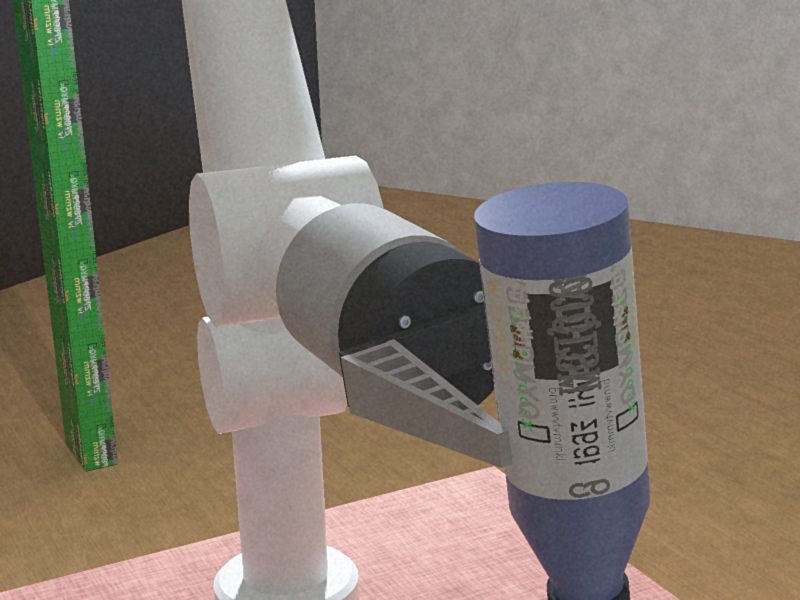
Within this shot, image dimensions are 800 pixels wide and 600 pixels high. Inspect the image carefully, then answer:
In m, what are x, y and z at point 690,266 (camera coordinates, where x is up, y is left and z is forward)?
(0.094, -0.819, 3.951)

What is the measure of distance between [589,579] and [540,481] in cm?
4.6

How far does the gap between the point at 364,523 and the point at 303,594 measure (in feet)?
0.57

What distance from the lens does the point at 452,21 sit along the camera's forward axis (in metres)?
4.62

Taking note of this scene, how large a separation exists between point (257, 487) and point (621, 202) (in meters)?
0.51

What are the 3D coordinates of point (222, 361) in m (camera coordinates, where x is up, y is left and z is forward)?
(-0.038, 0.109, 0.864)

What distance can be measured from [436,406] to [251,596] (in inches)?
18.83

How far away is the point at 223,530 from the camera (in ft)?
8.30

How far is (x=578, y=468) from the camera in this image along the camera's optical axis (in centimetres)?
46.3

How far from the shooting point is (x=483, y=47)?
458.3 cm

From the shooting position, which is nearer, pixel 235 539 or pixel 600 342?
pixel 600 342

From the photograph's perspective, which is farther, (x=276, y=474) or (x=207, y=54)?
(x=276, y=474)

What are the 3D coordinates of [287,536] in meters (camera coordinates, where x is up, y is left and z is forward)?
(-0.155, 0.074, 0.918)

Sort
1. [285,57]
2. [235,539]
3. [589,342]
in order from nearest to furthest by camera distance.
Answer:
[589,342] < [285,57] < [235,539]

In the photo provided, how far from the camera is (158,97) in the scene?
14.295 ft

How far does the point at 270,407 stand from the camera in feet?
2.89

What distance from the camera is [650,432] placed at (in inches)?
113.27

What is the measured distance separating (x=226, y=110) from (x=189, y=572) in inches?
17.09

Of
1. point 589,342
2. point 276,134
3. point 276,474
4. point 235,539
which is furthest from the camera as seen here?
point 235,539

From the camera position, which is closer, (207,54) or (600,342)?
(600,342)

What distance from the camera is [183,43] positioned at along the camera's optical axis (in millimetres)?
4412

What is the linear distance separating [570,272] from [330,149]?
4.67m

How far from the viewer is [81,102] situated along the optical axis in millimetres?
4099
